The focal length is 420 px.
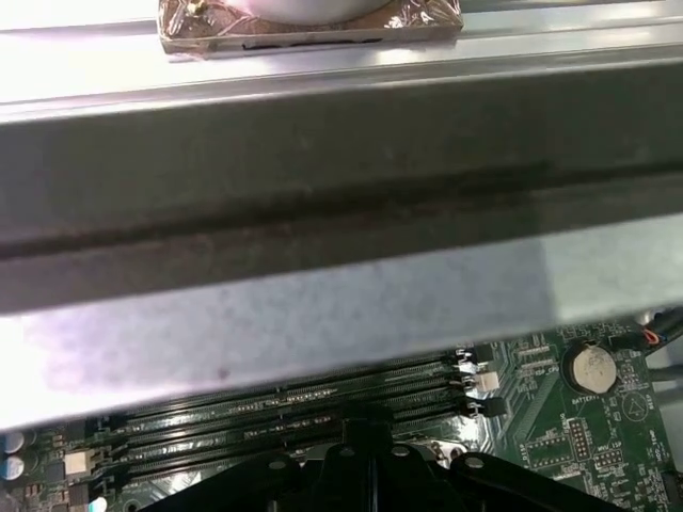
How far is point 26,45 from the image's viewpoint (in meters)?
0.191

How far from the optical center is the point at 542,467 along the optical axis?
6.98 inches

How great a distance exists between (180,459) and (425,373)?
0.334 feet

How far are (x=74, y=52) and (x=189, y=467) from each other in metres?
0.190

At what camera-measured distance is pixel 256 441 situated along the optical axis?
0.165 metres

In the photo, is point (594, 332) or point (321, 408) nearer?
point (321, 408)

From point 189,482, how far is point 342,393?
6.7 centimetres

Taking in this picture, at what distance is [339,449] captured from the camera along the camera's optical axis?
107 mm

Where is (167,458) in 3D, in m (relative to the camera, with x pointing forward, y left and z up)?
(0.161, 0.066, -0.075)

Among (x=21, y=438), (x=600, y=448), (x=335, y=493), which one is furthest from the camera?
(x=600, y=448)

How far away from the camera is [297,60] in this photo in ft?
0.669

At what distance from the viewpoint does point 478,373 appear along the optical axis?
0.542 feet

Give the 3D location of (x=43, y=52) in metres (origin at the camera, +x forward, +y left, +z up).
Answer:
(0.191, 0.136, 0.096)

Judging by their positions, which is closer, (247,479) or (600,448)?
(247,479)

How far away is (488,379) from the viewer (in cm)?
16.3

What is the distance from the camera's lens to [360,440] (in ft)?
0.376

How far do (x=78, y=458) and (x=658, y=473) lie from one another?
233 millimetres

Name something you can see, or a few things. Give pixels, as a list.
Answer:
- case wall (319, 213)
